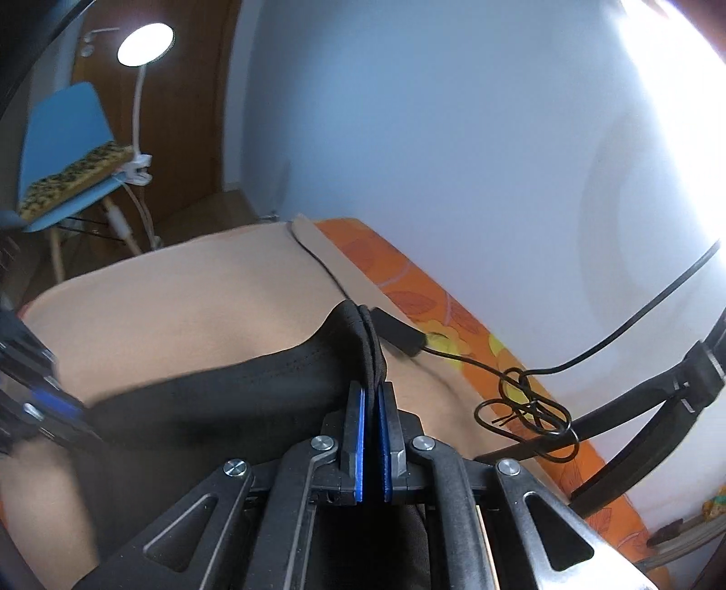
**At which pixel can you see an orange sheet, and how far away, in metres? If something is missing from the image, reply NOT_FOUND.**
x=453, y=327, 0.302 meters

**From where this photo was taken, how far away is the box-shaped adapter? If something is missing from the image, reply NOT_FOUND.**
Around 0.252 meters

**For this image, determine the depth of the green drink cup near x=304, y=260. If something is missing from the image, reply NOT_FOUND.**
NOT_FOUND

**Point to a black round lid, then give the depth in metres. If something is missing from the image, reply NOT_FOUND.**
NOT_FOUND

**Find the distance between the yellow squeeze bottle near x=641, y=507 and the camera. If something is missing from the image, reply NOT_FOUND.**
NOT_FOUND

